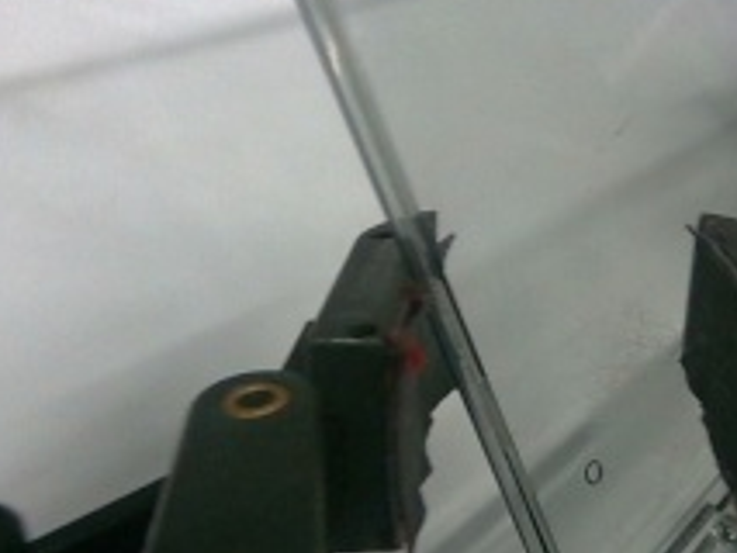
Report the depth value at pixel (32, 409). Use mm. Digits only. 138
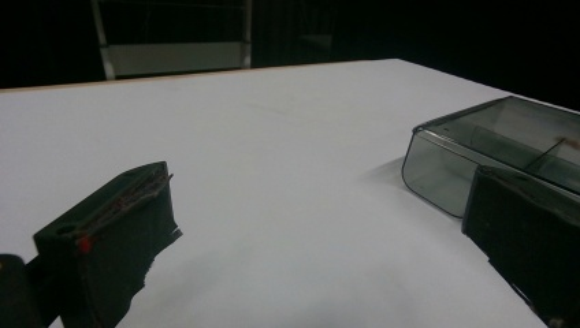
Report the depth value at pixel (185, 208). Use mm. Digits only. 191
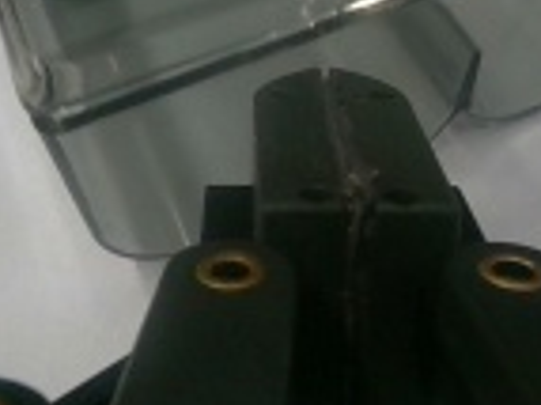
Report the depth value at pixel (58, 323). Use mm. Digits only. 130
